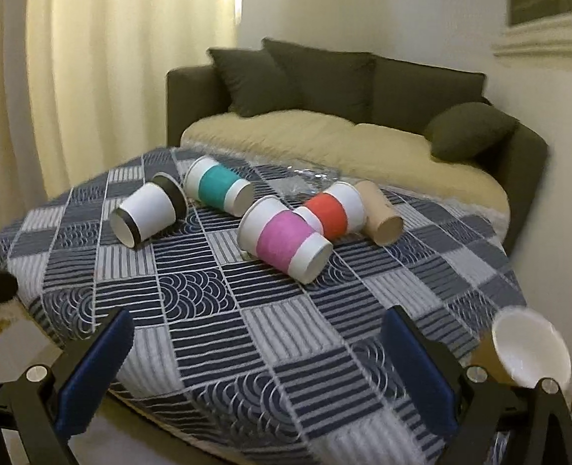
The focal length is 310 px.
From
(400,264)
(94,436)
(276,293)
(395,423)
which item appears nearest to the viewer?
(395,423)

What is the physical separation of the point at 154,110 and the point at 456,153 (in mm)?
1213

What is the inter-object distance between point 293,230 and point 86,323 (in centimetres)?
24.0

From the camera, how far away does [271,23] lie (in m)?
1.37

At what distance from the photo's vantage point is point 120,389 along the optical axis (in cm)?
25.1

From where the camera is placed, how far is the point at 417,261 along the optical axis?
40.3 centimetres

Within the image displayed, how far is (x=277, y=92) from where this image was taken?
1184 mm

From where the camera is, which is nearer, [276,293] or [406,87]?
[276,293]

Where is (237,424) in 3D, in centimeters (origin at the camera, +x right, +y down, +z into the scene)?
(-3.5, 15.5, 21.1)

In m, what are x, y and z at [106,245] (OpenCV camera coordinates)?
(-0.239, 0.018, 0.363)

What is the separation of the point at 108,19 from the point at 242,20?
0.85 metres

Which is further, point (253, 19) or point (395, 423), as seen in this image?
point (253, 19)

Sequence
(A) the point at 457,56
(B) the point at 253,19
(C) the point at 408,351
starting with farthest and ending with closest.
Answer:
(B) the point at 253,19
(A) the point at 457,56
(C) the point at 408,351

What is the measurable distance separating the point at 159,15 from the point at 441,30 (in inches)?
51.27

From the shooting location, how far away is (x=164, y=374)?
0.23 m

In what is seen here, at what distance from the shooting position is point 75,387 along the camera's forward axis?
0.198 ft

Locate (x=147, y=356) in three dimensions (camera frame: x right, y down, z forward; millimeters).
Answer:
(-120, 111, 238)

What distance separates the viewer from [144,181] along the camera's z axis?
53.7 cm

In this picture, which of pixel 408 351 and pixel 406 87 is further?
pixel 406 87

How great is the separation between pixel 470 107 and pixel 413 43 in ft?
1.79

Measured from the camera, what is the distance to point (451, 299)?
0.34m

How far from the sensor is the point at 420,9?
1.09 meters

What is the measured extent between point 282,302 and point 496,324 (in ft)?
0.71
